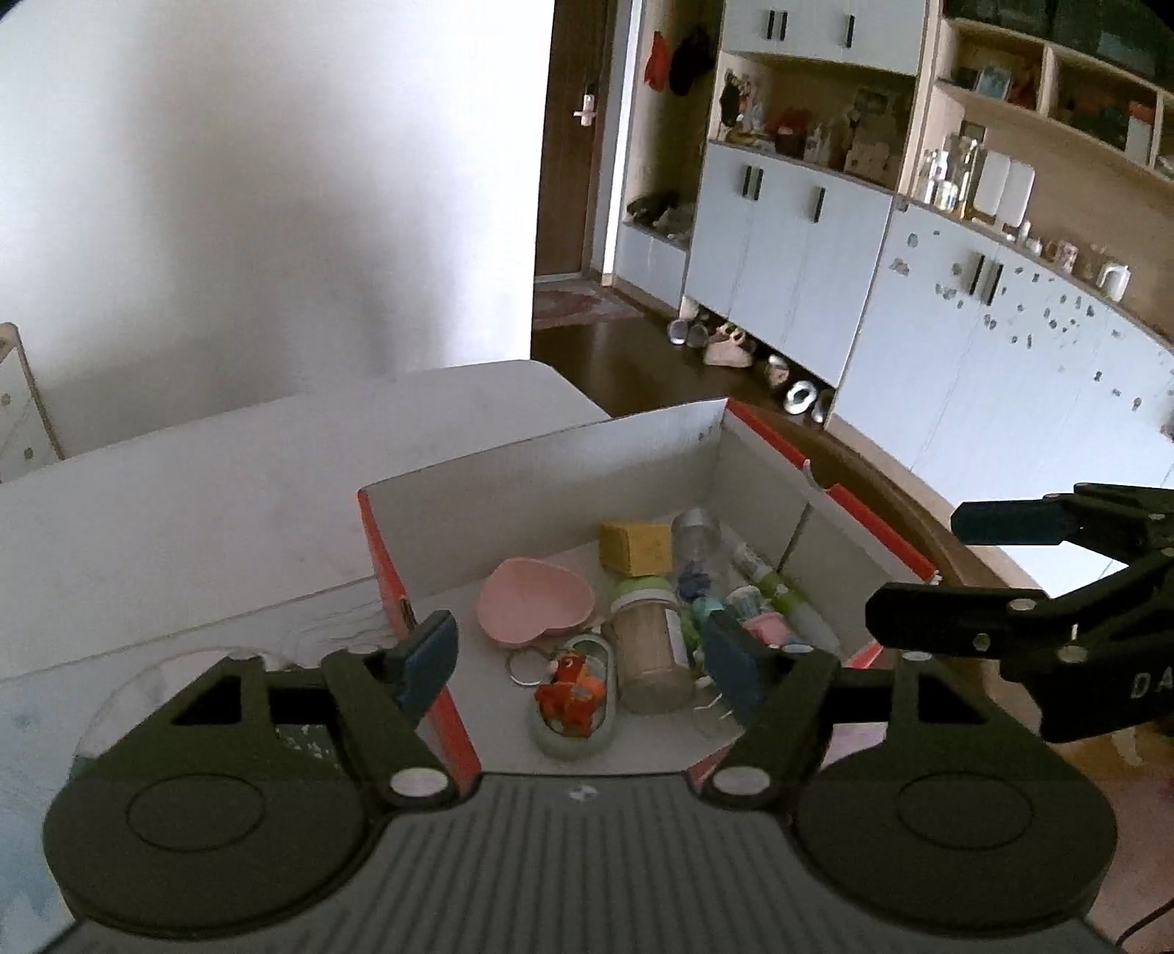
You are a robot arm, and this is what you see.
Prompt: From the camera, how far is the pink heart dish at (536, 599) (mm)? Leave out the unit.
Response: 343

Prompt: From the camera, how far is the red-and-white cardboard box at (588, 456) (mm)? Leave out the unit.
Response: 364

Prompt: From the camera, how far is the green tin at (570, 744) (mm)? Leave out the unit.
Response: 273

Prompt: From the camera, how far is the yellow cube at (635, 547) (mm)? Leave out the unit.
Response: 334

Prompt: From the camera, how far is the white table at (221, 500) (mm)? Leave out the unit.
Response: 412

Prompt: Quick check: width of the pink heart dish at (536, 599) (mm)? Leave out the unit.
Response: 74

